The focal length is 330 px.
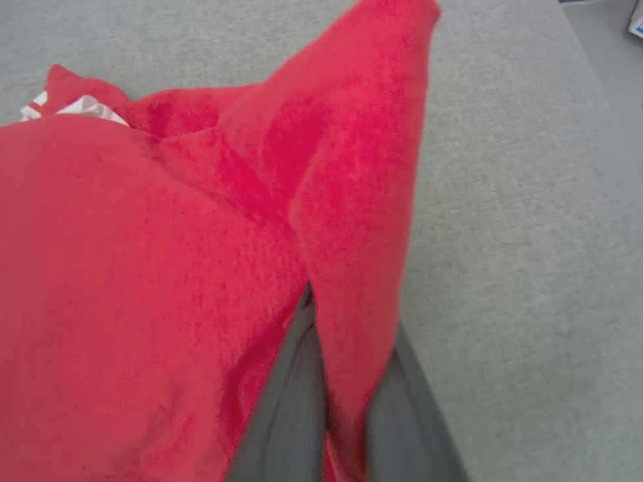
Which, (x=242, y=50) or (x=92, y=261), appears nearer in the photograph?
(x=92, y=261)

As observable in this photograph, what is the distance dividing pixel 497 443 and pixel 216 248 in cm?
15.5

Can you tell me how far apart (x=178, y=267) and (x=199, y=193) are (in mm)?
34

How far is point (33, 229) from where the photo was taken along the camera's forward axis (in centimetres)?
15.2

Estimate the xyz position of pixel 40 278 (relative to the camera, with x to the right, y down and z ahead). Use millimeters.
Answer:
(-125, 17, 148)

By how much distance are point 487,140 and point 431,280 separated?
8.5 cm

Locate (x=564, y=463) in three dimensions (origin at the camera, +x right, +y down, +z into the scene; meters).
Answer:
(0.112, 0.103, 0.140)

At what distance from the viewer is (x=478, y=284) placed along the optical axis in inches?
6.24

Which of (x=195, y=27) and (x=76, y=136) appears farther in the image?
(x=195, y=27)

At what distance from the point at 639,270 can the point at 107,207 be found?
0.26 metres

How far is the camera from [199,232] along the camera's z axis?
149 mm

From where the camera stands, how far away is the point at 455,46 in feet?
0.61

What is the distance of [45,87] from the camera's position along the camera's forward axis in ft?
0.57

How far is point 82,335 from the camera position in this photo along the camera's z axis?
0.14 m

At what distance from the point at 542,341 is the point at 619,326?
0.04 meters

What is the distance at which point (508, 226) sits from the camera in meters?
0.16

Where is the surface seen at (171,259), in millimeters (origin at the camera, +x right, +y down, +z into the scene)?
(-67, 8, 149)

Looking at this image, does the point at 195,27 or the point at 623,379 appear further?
the point at 195,27

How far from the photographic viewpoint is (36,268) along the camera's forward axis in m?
0.15

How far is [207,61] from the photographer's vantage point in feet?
0.59

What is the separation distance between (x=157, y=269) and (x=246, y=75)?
111 millimetres
